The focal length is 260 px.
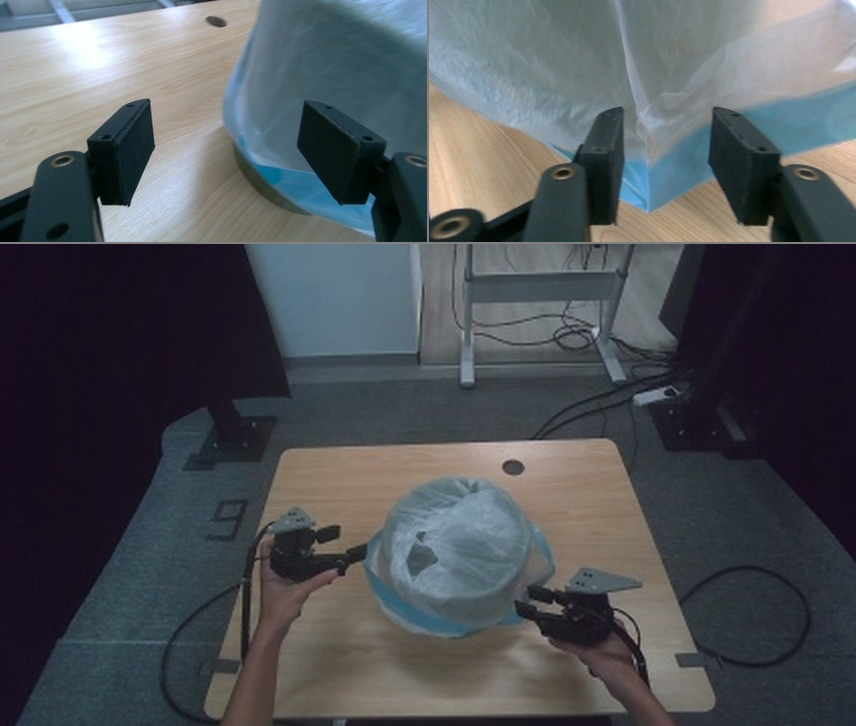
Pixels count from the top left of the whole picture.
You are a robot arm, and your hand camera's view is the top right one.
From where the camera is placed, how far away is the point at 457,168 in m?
0.253

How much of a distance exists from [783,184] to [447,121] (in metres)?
0.360

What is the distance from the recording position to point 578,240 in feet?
0.163

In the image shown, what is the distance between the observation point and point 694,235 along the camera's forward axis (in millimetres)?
168

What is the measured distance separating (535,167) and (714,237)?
0.519 feet

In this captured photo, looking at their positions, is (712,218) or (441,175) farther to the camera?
(441,175)

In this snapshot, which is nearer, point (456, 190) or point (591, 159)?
point (591, 159)

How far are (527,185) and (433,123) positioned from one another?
7.32 inches

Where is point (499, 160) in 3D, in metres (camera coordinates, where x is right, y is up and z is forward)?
(-0.134, -0.037, 0.248)

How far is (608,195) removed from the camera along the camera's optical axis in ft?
0.242

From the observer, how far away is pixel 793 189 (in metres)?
0.063

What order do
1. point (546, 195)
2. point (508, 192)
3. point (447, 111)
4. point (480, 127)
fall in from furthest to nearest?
1. point (447, 111)
2. point (480, 127)
3. point (508, 192)
4. point (546, 195)

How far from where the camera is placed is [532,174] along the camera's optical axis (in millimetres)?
229

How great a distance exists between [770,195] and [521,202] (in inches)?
7.78

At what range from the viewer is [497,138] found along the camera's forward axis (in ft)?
0.885

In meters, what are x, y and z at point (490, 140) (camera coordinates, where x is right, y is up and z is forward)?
(-0.155, -0.020, 0.270)

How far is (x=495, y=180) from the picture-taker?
9.18 inches
